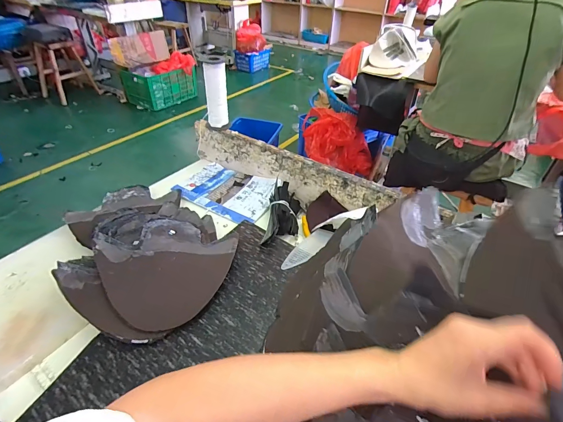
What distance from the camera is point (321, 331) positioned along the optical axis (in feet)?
1.083

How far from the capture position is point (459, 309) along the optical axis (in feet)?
0.962

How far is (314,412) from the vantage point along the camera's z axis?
0.826ft

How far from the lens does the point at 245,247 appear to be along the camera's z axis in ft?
1.665

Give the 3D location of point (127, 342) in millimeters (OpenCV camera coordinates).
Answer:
(-188, 160, 368)

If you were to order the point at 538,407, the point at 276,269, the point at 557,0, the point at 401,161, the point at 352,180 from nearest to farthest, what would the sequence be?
the point at 538,407 → the point at 276,269 → the point at 352,180 → the point at 557,0 → the point at 401,161

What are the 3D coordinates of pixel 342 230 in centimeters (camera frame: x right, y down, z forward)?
(8.6, 2.7, 43.0)

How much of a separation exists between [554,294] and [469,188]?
87.1 cm

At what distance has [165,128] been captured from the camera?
98.87 inches

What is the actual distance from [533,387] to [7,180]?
92.66 inches

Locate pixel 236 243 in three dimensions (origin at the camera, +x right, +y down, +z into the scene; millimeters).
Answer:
(-72, 51, 484)

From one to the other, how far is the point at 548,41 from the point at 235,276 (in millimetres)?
984

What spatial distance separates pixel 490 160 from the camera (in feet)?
3.303

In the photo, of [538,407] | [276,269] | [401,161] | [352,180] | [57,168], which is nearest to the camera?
[538,407]

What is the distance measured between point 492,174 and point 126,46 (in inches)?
101.44

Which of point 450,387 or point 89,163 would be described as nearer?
point 450,387

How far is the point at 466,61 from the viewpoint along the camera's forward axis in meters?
0.886

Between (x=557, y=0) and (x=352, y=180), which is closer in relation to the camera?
(x=352, y=180)

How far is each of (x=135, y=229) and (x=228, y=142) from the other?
29.0 cm

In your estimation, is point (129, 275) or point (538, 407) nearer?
point (538, 407)

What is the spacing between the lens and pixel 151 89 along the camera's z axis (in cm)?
242.9

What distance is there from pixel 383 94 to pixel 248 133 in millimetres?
651

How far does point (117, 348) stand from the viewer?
368mm
